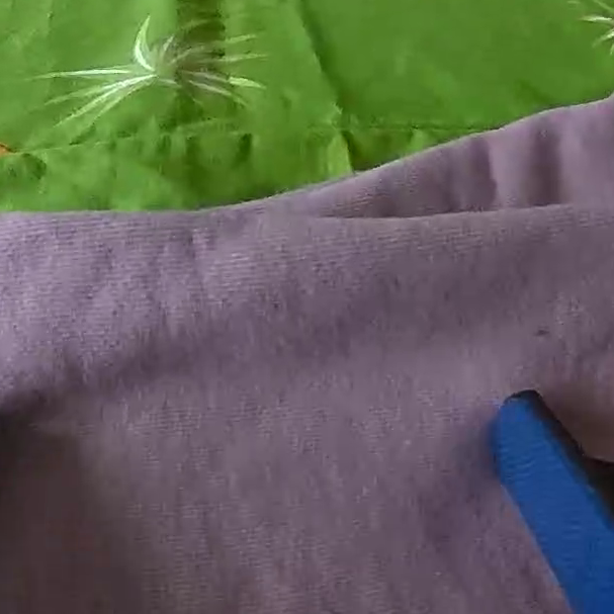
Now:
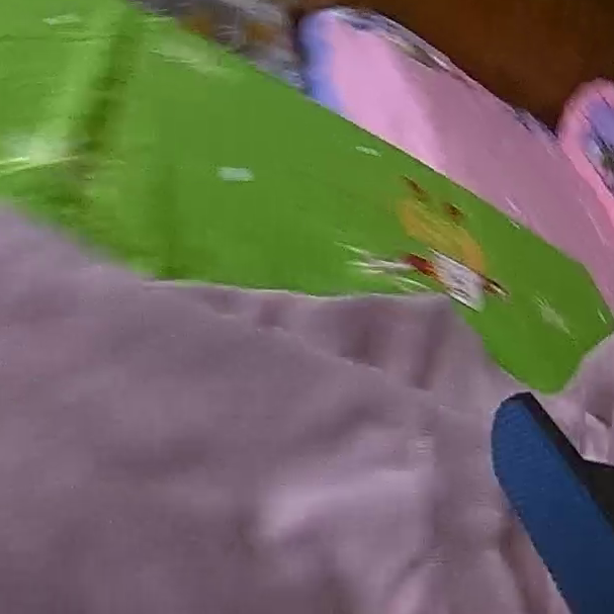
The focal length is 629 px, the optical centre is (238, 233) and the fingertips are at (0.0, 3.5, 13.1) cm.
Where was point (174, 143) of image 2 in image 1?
out of view
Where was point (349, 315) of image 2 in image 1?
out of view
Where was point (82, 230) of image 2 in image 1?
[216, 145]
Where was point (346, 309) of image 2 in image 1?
out of view
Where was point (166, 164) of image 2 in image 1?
[309, 10]
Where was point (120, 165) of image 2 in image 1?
[249, 38]
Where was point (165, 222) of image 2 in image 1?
[335, 82]
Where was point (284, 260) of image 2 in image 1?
[525, 66]
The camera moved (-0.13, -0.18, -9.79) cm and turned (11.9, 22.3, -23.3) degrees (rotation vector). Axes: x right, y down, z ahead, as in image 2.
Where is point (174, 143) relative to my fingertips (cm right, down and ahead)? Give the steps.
In image 1: out of view, so can't triangulate
Depth by eye ≈ 36.6 cm
Right of the camera = (x − centre x) × depth ÷ focal length = (174 − 238) × 36.6 ÷ 629 = -3.7 cm
Down from the camera = (y − centre y) × depth ÷ focal length = (143 − 233) × 36.6 ÷ 629 = -5.2 cm
From the fingertips = (right, down, depth) − fingertips = (-3.7, -5.2, 36.6) − (0.0, 3.5, 13.1) = (-3.7, -8.7, 23.5) cm
Would the fingertips close on that exact spot? no
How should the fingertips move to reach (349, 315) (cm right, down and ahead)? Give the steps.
In image 1: out of view, so can't triangulate
Depth by eye ≈ 31.1 cm
Right of the camera = (x − centre x) × depth ÷ focal length = (349 − 238) × 31.1 ÷ 629 = 5.5 cm
Down from the camera = (y − centre y) × depth ÷ focal length = (315 − 233) × 31.1 ÷ 629 = 4.1 cm
From the fingertips = (right, down, depth) − fingertips = (5.5, 4.1, 31.1) − (0.0, 3.5, 13.1) = (5.5, 0.6, 18.0) cm
Would the fingertips close on that exact spot? no
